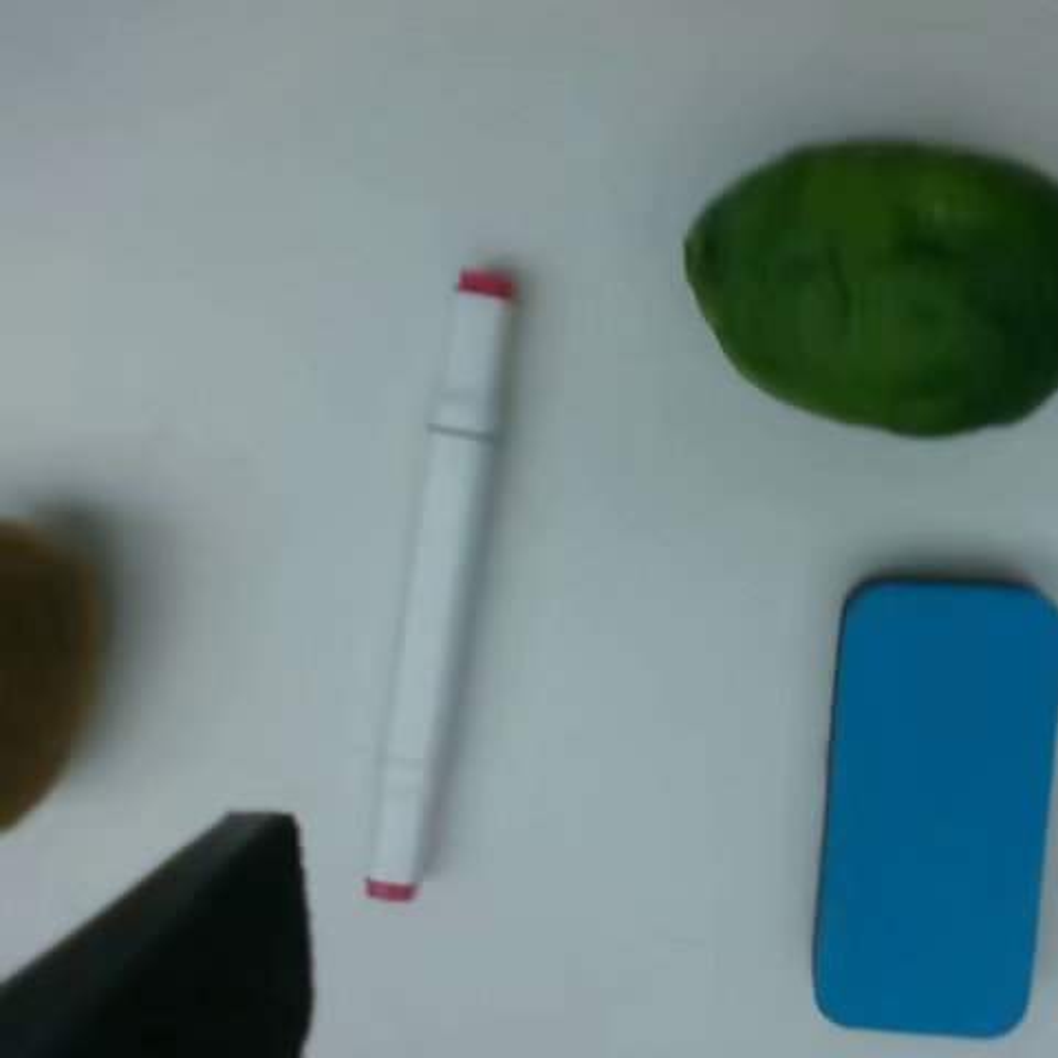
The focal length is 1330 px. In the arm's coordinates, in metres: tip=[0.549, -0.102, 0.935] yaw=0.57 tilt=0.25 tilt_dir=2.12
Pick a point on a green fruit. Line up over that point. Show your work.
Green fruit: pixel (900, 287)
Where the gripper would land: (717, 545)
Gap right in the picture ≈ 0.034 m
Gap up in the picture ≈ 0.059 m
Picture right, in the arm's axes = (cos(yaw), sin(yaw)) = (cos(0.57), sin(0.57)) = (0.842, 0.540)
Picture up, in the arm's axes = (-sin(yaw), cos(yaw)) = (-0.540, 0.842)
Move = gap right × picture right + gap up × picture up = 0.034 × (0.842, 0.540) + 0.059 × (-0.540, 0.842) = (-0.003, 0.068) m
New position = tip + move = (0.549, -0.102) + (-0.003, 0.068) = (0.546, -0.034) m
Length of the move = √((-0.003)² + 0.068²) = 0.068 m
Lined up already (within 0.02 m)? 0.068 ≥ 0.02, so no
